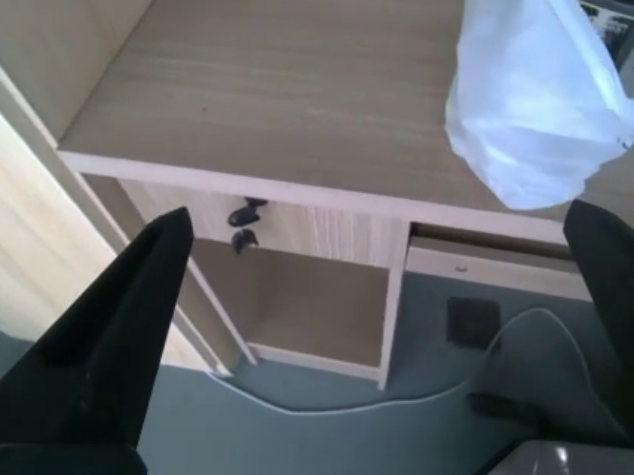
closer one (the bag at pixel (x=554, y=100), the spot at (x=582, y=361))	the bag at pixel (x=554, y=100)
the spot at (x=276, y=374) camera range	102.6 cm
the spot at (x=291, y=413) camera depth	98.7 cm
